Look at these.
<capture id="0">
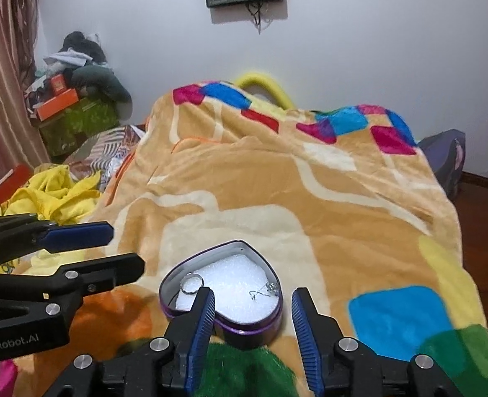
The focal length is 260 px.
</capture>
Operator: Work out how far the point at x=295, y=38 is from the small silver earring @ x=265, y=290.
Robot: 134.7 cm
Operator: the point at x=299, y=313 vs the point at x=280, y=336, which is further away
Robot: the point at x=280, y=336
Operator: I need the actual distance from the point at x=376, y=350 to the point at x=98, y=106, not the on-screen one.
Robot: 187.5 cm
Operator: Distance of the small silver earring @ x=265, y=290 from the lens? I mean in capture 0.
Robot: 20.6 cm
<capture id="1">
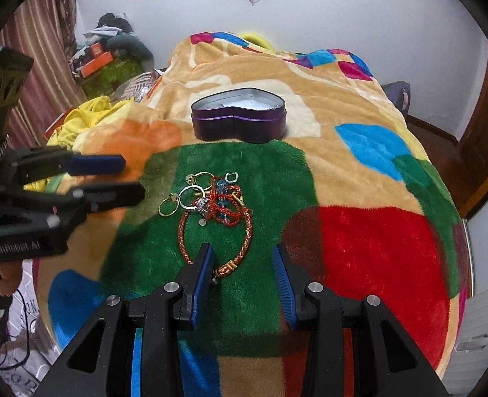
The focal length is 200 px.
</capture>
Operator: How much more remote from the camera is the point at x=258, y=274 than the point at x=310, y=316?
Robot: 4.6 cm
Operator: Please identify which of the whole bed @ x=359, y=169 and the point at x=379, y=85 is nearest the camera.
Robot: the whole bed @ x=359, y=169
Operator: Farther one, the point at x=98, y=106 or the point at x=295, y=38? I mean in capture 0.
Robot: the point at x=98, y=106
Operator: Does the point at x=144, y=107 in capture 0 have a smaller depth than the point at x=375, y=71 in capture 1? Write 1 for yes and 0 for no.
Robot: 0
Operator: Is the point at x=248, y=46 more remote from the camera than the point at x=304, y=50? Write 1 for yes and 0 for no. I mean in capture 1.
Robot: 0
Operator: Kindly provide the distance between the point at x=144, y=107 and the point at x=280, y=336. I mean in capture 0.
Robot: 178.7 cm
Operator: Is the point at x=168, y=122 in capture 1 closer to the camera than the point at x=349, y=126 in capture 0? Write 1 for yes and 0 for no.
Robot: 1
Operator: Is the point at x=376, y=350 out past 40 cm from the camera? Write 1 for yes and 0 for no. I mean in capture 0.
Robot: 0
